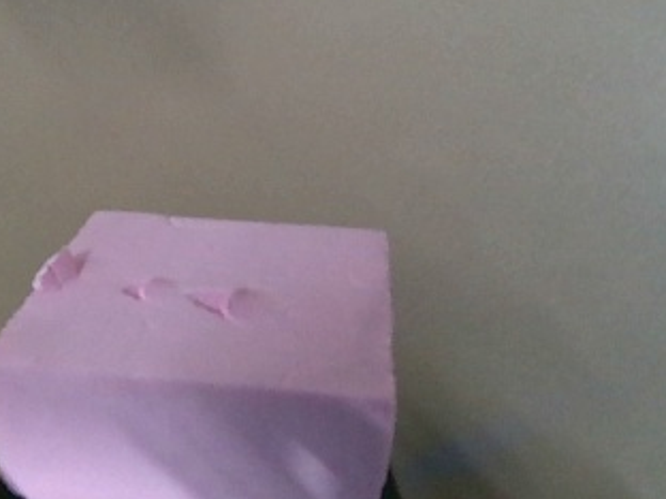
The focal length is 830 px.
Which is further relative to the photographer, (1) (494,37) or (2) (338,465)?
(1) (494,37)

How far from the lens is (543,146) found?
1.076ft

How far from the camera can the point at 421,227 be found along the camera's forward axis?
0.35 meters

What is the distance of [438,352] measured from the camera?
37.4 cm

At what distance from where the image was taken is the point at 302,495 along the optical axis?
0.411 feet

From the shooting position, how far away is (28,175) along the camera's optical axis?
1.185 feet

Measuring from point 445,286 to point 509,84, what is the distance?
0.297 feet

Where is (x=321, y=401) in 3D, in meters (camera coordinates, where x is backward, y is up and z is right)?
(-0.118, -0.021, -0.002)

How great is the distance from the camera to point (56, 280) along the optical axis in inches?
5.50

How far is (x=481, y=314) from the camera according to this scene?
1.190 feet

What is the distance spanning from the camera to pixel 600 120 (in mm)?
321

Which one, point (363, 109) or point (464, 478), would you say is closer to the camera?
point (363, 109)

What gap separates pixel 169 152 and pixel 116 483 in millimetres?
238

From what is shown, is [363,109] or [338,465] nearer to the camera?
[338,465]

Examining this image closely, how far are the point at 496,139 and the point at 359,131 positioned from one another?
53 millimetres

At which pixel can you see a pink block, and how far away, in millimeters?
(195, 438), 121 millimeters

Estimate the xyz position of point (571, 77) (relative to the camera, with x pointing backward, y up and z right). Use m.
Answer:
(-0.316, 0.065, 0.089)

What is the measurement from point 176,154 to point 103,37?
2.26 inches
